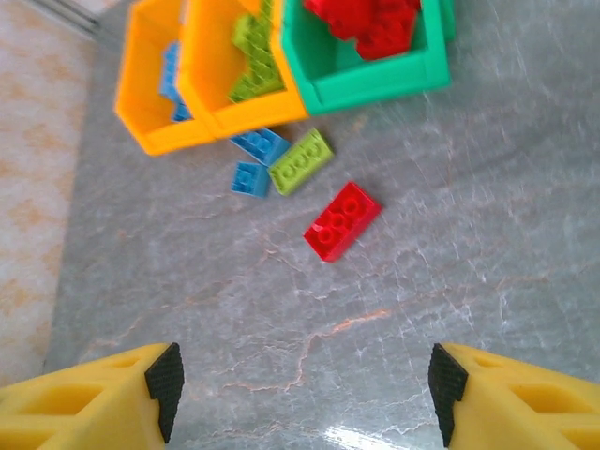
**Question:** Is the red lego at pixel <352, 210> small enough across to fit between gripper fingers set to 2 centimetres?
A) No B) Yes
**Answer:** A

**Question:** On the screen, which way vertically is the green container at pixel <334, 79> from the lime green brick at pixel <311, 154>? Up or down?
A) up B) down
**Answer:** A

